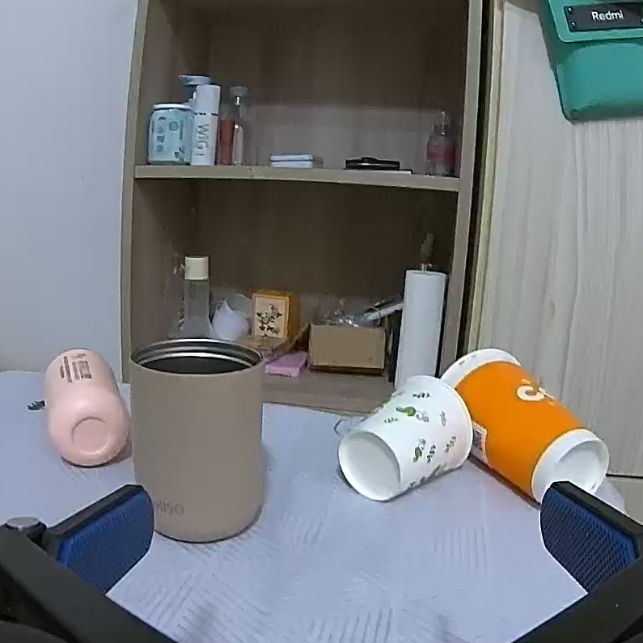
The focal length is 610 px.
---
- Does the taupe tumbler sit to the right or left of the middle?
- left
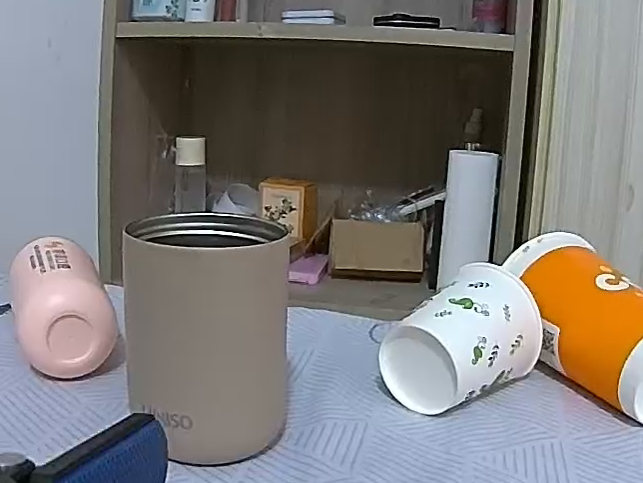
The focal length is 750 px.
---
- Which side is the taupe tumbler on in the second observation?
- left
